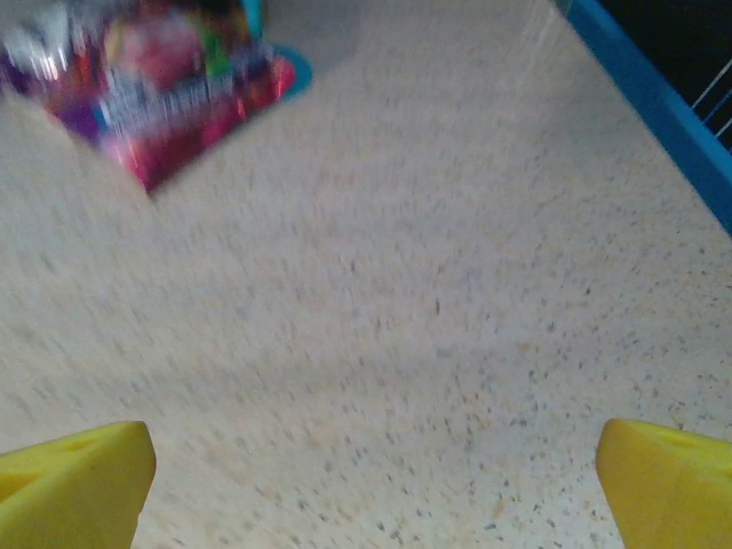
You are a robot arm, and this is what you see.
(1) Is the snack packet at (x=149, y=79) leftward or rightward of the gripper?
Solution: left
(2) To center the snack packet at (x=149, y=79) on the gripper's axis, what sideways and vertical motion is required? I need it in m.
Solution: 0.122 m left; 0.063 m up
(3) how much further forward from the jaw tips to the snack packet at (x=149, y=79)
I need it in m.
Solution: 0.197 m
